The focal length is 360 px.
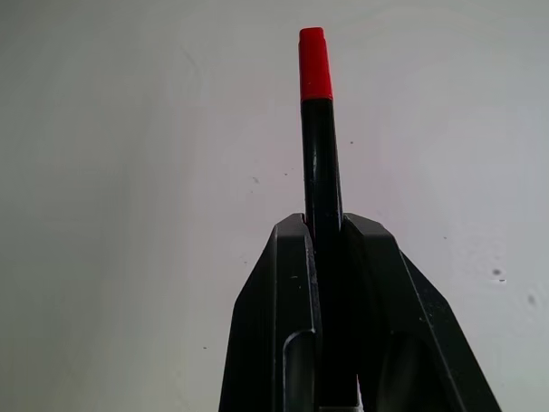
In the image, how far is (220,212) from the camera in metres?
0.171

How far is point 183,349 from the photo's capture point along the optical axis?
0.474 feet

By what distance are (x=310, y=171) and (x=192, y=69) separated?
139 millimetres

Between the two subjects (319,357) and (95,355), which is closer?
(319,357)

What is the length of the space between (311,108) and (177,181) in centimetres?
9.5

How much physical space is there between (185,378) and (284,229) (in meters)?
0.093

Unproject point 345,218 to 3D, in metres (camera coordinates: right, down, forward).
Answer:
(0.018, 0.003, 0.093)

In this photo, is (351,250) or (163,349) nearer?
(351,250)

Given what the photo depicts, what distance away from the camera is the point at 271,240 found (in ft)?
0.263

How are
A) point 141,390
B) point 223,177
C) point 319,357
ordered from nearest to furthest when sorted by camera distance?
point 319,357 → point 141,390 → point 223,177

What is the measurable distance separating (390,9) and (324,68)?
18.8cm

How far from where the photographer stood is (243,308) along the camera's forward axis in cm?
6.4

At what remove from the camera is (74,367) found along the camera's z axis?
135 mm

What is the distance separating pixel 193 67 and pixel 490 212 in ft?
0.620

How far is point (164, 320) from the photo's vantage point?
14.8 centimetres

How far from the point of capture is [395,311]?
2.39 inches

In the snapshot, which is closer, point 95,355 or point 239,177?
point 95,355

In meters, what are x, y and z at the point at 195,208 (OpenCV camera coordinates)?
(-0.038, 0.001, 0.169)

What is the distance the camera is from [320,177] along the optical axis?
9.3 cm

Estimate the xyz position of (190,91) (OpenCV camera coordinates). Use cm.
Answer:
(-4.6, -6.3, 19.5)

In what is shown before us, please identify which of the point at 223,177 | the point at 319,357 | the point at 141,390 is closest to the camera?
the point at 319,357

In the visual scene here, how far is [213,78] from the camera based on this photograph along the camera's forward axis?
20.1cm

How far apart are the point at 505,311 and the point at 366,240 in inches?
6.00
